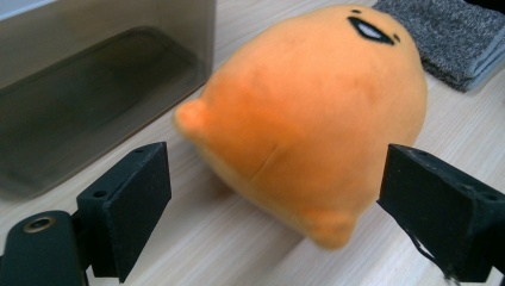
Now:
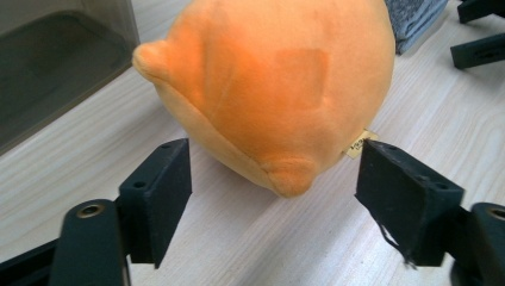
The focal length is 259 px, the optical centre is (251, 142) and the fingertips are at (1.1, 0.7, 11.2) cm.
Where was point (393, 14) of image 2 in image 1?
[459, 50]
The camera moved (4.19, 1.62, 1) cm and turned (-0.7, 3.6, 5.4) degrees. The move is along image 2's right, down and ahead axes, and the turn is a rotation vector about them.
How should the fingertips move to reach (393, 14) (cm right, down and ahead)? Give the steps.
In image 1: (459, 50)
Lens distortion: small
With the camera's turn undone = (459, 50) rotated by (0.7, -3.6, -5.4) degrees = (425, 33)
Parallax in x = 425 - 393 = 32 px
Pixels from centre = 425 - 251 = 174 px
Depth = (focal length * move right - pixels from centre * move ahead) / parallax = (259 * 4.19 - 174 * 1) / 32 = (1085.21 - 174) / 32 = 911.21 / 32 = 28.5 cm
Right of the camera ≈ 15.8 cm
Down from the camera ≈ -14.2 cm
From the fingertips = (right, down, depth) - fingertips = (15.8, -14.2, 28.5) - (1.1, 0.7, 11.2) = (14.7, -14.9, 17.3) cm
If I closed now, would that point be between the fingertips? no
